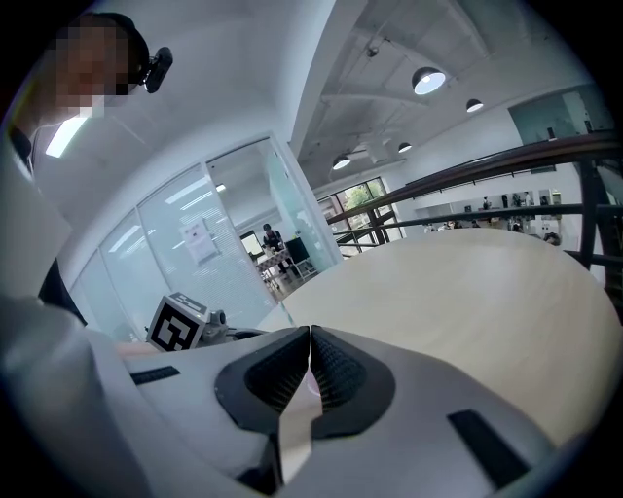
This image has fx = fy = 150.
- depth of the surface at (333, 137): 3633 mm
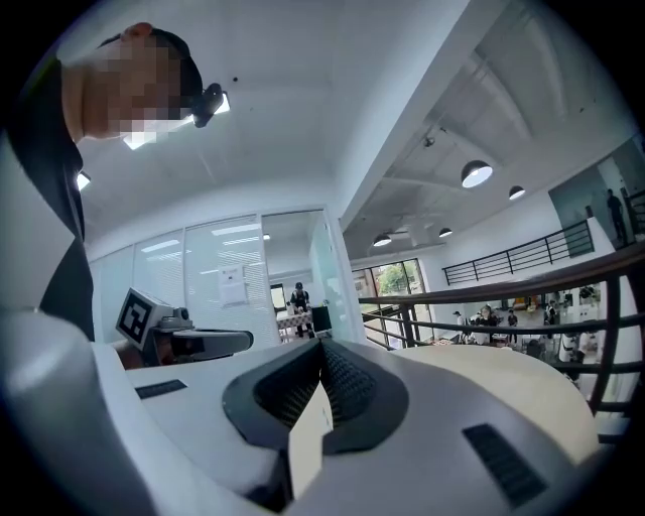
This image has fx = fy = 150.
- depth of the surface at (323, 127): 1853 mm
